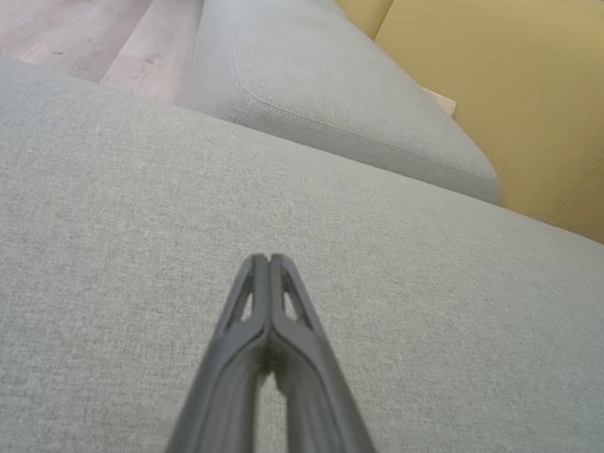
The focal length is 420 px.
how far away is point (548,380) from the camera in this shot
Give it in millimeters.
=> 281 millimeters
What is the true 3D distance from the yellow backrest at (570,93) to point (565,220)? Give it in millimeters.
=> 231 millimeters
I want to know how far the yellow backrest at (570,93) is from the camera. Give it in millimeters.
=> 786 millimeters
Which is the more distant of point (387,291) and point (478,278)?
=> point (478,278)
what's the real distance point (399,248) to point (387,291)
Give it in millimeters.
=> 59 millimeters
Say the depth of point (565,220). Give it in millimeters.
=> 783 millimeters
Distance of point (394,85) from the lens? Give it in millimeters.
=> 897 millimeters
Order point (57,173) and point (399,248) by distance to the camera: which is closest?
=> point (57,173)
